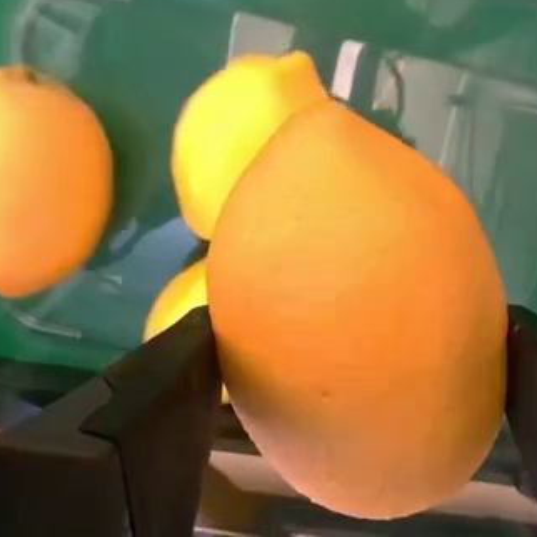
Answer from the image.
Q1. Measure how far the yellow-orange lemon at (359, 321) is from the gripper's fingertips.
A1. about 2.7 centimetres

